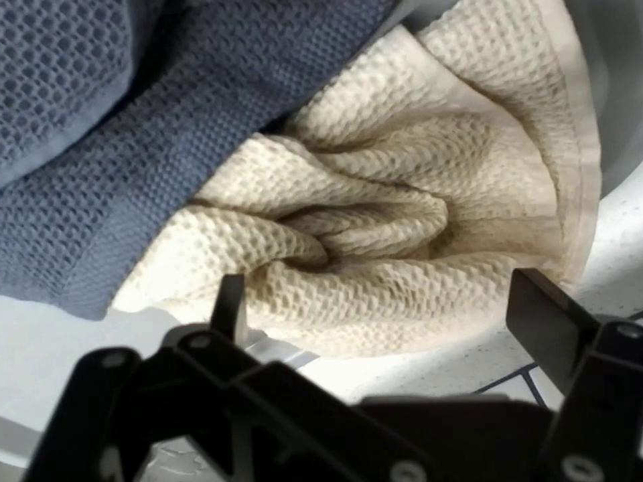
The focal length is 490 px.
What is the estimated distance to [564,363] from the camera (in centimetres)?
13.0

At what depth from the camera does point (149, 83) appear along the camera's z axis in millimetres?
162

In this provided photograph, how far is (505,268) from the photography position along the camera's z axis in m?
0.188

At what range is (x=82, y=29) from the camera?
148mm

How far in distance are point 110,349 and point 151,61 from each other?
10.1 centimetres

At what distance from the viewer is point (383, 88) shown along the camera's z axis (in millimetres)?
172

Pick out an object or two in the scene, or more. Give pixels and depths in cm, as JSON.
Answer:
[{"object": "cream cloth", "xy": [408, 167], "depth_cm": 18.8}]

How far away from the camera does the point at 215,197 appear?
174 millimetres

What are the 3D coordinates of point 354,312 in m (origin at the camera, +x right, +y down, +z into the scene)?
(0.012, 0.027, 0.184)

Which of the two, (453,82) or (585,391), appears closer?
(585,391)

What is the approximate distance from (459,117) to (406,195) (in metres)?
0.036

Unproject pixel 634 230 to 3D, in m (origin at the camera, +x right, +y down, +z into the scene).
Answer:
(0.170, -0.006, 0.280)

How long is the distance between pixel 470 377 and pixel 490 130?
21.4 cm

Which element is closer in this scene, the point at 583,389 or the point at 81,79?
the point at 583,389

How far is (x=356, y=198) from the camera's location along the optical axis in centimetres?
18.5

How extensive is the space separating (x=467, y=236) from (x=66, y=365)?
229mm

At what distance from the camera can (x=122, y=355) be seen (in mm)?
105

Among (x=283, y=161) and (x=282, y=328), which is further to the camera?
(x=282, y=328)
